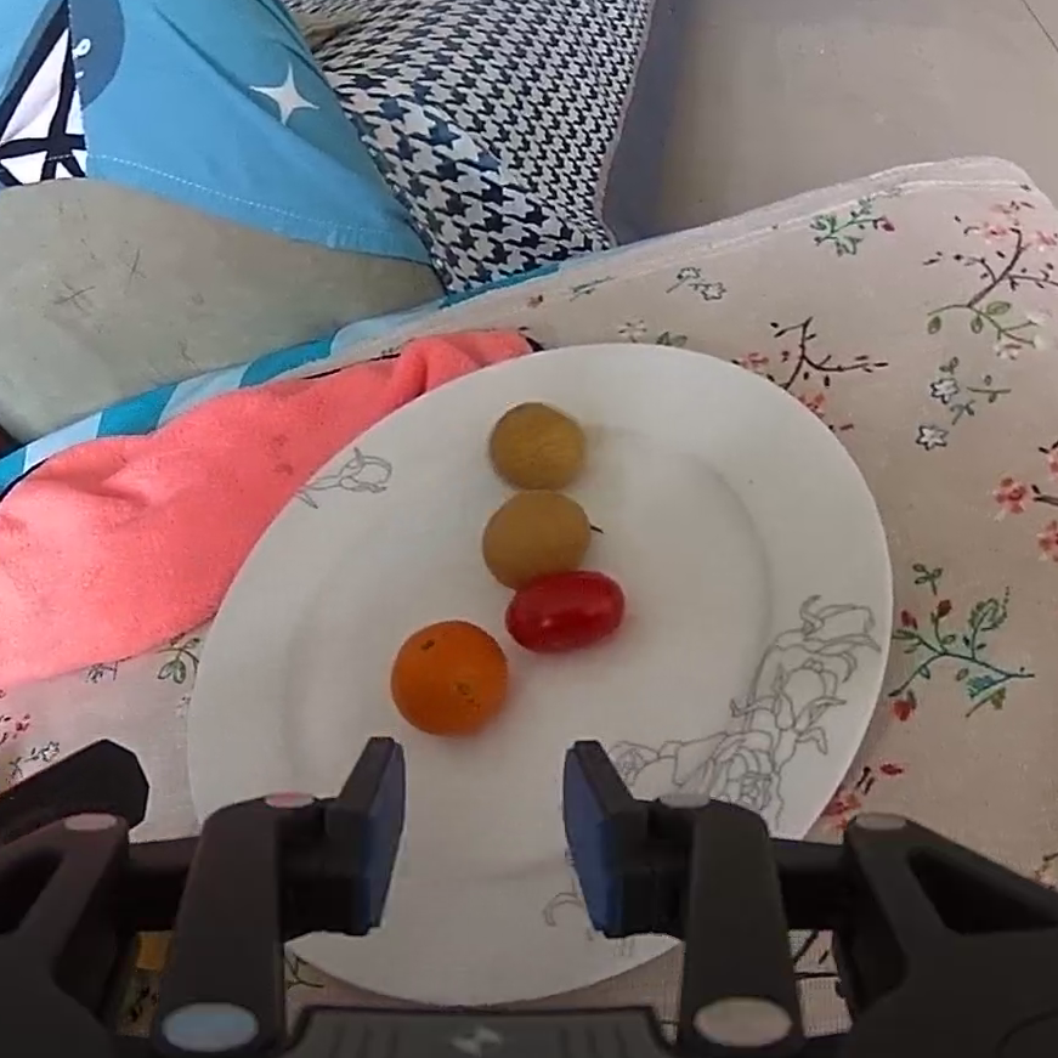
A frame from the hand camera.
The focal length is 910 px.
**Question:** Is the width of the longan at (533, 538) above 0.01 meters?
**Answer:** yep

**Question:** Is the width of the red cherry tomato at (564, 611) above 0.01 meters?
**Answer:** yep

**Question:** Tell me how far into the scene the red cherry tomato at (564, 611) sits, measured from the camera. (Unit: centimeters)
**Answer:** The distance from the camera to the red cherry tomato at (564, 611) is 23.1 centimeters.

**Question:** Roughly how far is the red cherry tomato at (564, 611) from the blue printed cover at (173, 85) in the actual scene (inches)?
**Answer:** Measured in 3D, the distance from the red cherry tomato at (564, 611) to the blue printed cover at (173, 85) is 11.0 inches.

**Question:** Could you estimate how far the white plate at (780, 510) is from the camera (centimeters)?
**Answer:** Measured from the camera, the white plate at (780, 510) is 23.3 centimeters away.

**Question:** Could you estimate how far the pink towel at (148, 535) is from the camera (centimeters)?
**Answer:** The camera is separated from the pink towel at (148, 535) by 33.8 centimeters.

